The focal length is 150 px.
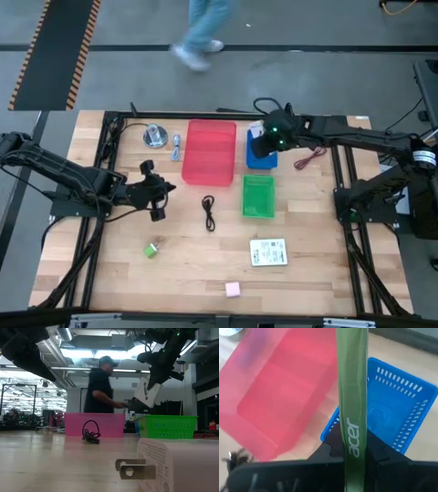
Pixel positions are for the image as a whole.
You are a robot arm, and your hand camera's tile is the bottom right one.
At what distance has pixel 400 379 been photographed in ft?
0.729

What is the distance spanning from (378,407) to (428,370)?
0.357 feet

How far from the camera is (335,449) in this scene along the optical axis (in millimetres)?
68

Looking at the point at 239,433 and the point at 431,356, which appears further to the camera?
the point at 239,433

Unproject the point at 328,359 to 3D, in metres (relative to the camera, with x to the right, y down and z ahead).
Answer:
(0.000, -0.105, 0.307)

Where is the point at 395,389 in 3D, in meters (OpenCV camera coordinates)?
(0.119, -0.037, 0.255)

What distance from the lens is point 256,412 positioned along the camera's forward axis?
1.100 feet

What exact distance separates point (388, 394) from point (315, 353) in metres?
0.175

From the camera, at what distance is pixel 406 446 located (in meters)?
0.189

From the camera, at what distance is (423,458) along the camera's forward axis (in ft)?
0.746

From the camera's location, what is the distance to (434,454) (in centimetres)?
22.4

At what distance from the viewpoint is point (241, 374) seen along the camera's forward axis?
1.035 feet

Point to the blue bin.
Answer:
[399, 419]

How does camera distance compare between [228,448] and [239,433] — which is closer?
[239,433]

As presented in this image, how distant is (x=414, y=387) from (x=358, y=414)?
19.4cm

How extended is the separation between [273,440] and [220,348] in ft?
0.944

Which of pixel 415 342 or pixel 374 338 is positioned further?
pixel 374 338

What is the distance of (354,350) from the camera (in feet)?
0.198
